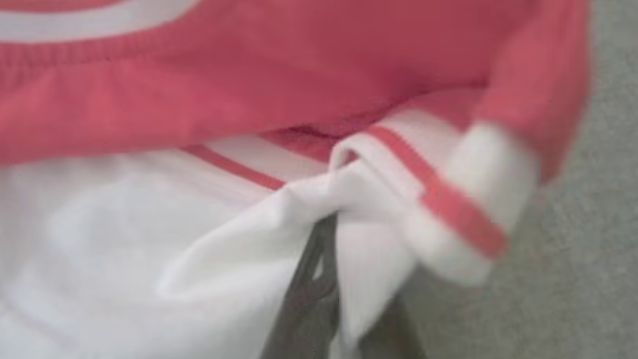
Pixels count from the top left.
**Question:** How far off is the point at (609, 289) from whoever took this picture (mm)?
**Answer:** Somewhere near 95mm.

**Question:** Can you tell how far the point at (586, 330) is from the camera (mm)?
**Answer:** Somewhere near 92mm.

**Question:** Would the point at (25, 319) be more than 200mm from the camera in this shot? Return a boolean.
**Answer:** false

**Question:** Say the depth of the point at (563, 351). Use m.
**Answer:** Maybe 0.091m.

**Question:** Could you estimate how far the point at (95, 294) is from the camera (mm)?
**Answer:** Depth: 97mm.

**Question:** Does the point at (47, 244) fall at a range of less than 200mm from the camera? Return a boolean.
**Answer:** true

